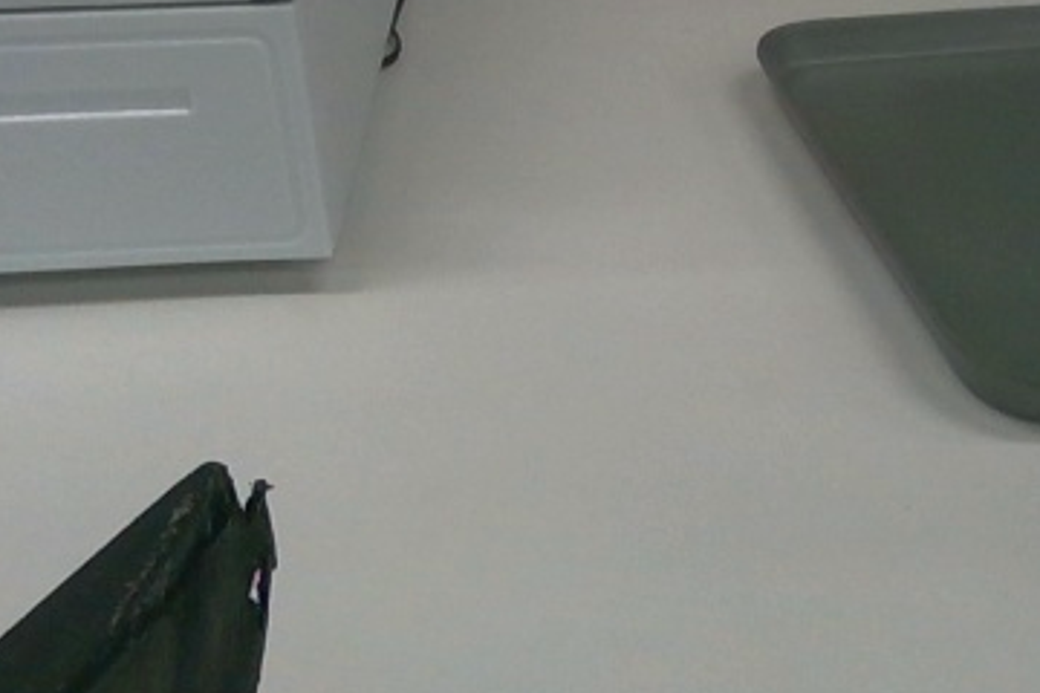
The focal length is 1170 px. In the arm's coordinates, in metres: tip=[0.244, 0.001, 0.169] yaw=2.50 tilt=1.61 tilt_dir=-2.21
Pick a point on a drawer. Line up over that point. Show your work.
Drawer: at (30, 151)
Going straight down, the gripper lands: below the picture
Gap right in the picture ≈ -0.172 m
Gap up in the picture ≈ 0.221 m
Picture right, in the arm's axes = (cos(yaw), sin(yaw)) = (cos(2.50), sin(2.50)) = (-0.801, 0.598)
Picture up, in the arm's axes = (-sin(yaw), cos(yaw)) = (-0.598, -0.801)
Move = gap right × picture right + gap up × picture up = -0.172 × (-0.801, 0.598) + 0.221 × (-0.598, -0.801) = (0.006, -0.280) m
Target = tip + move = (0.244, 0.001) + (0.006, -0.280) = (0.250, -0.279) m
Length of the move = √(0.006² + (-0.280)²) = 0.280 m
Lined up to begin with (within 0.02 m)? 0.280 ≥ 0.02, so no
